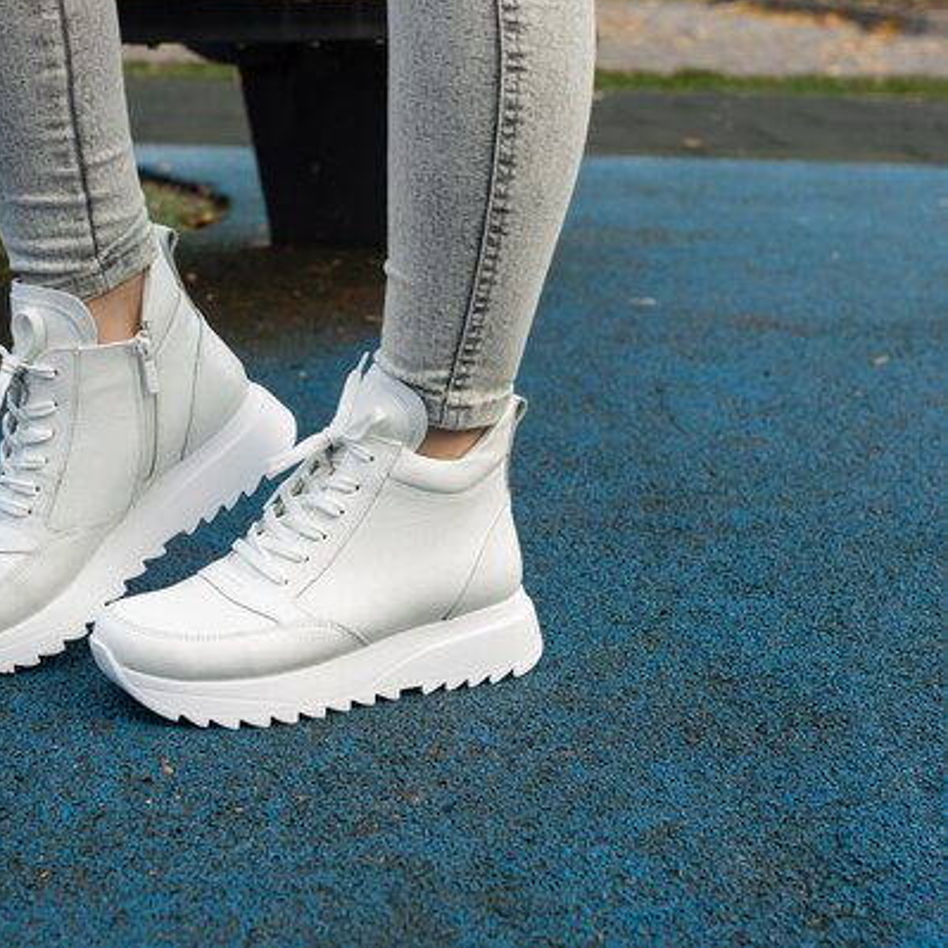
I want to know how far the spot at (433, 476) is from the camera. Use feet. Round it. Digits only.
5
What depth would a depth sensor at the camera report for the white ankle boot at (343, 583), in feet? Round it. Digits only.
5
How far into the scene is the thick white sole at (352, 671), counting from the camera, in feet? Round it. Digits only.
5
In this image, is the white leather boot at (91, 474) over 10 feet away from the camera? Answer yes or no.
no
I'd like the distance from the camera to the spot at (262, 749). Use feet. Round it. Digits only.
5
